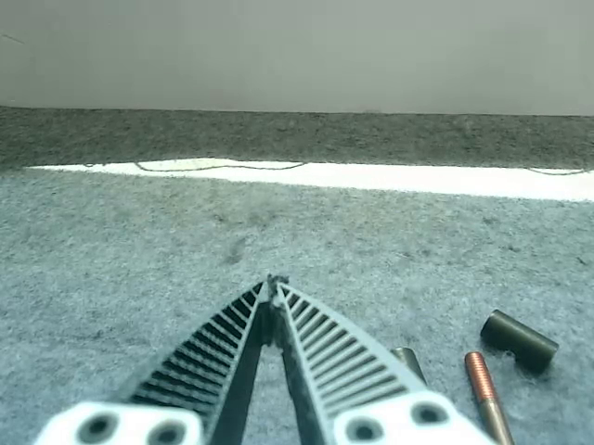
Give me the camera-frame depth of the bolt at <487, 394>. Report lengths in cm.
Depth: 20.4 cm.
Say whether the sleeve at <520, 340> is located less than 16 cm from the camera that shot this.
no
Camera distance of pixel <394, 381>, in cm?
Depth: 8.4 cm.
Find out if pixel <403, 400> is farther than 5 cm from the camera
yes
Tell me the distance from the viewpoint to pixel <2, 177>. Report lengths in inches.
It's roughly 14.8 in from the lens.
